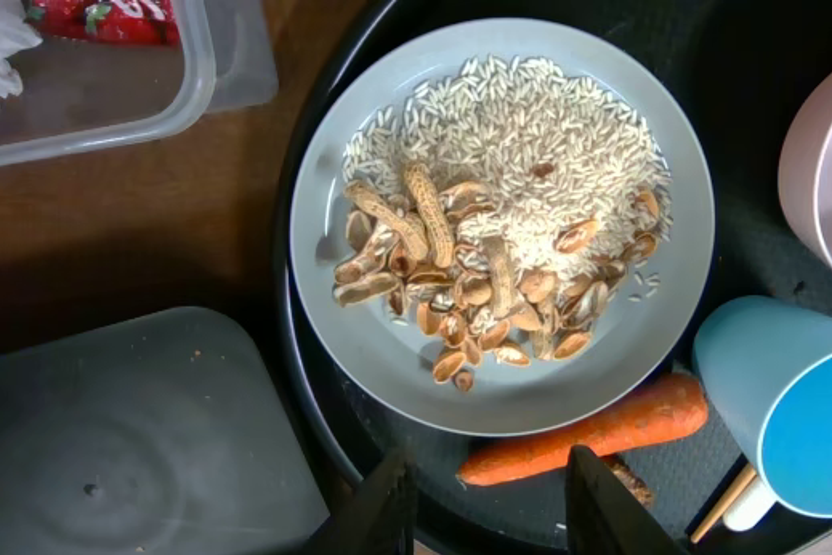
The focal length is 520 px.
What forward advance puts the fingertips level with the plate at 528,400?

14 cm

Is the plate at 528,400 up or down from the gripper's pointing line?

down

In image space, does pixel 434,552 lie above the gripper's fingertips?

no

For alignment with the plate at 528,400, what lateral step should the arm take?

2 cm to the right

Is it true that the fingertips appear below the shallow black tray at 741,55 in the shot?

yes

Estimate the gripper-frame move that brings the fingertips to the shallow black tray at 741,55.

11 cm to the right / 6 cm up / 18 cm forward

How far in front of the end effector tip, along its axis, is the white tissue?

15 cm

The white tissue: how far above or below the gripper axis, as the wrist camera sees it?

7 cm up

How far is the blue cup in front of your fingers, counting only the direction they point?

12 cm

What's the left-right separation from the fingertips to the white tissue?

18 cm to the left

